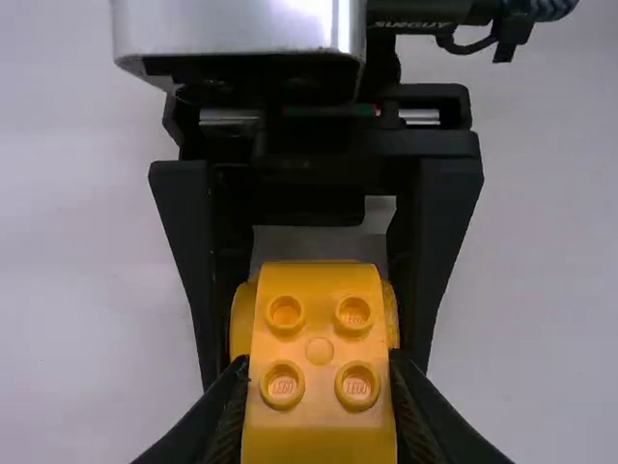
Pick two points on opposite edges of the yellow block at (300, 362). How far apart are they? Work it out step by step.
Physical size ≈ 3.1 cm
Opposite edges: (250, 362), (387, 362)
Size in pixels = 387 - 250 = 137 px
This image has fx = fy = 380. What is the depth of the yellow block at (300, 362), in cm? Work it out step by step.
Depth = focal length × physical size / size in pixels = 380 × 3.1 / 137 = 8.6 cm
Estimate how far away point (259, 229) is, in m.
0.18
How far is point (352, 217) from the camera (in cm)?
16.2
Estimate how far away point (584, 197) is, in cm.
19.0
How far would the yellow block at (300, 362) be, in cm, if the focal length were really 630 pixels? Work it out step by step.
Depth = focal length × physical size / size in pixels = 630 × 3.1 / 137 = 14.3 cm
